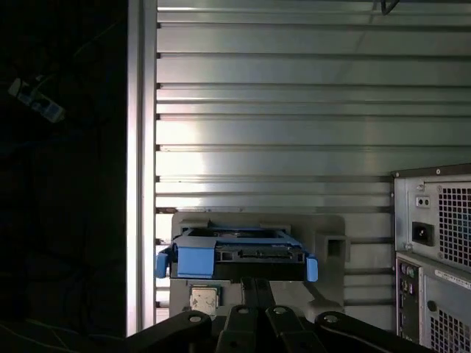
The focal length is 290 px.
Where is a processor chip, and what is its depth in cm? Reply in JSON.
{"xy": [204, 298], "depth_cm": 34.4}
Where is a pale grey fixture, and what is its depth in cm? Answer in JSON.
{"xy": [332, 225], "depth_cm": 36.6}
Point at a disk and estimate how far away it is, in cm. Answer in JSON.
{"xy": [236, 253], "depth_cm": 21.4}
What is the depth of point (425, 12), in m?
0.38
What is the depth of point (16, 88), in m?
1.15
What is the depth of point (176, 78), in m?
0.37
